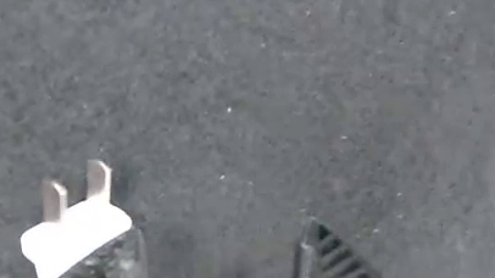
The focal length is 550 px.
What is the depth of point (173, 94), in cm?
13.4
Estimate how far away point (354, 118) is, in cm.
14.9
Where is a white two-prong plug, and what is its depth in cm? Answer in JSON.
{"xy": [71, 232], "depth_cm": 13.4}
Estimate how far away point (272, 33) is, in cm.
13.7
